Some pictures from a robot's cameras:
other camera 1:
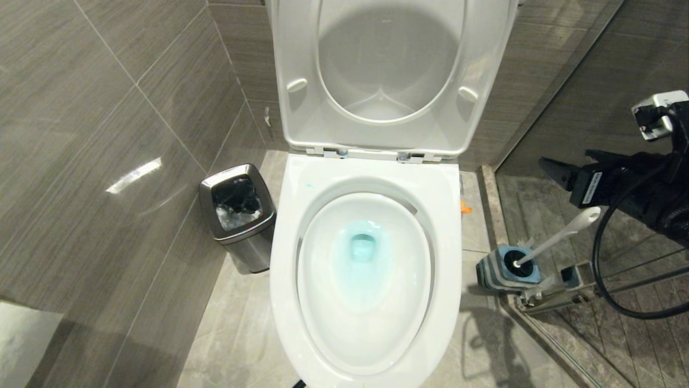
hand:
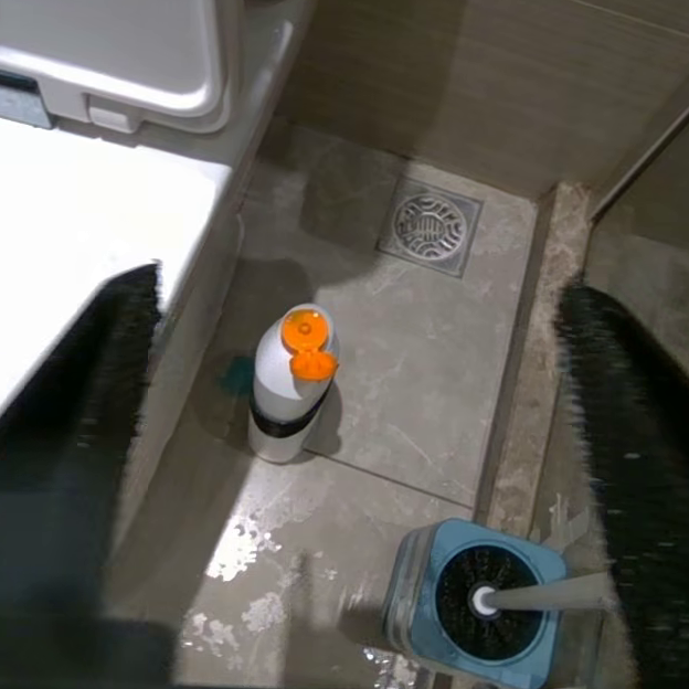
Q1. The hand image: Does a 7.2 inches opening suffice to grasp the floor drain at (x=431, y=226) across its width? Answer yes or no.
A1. yes

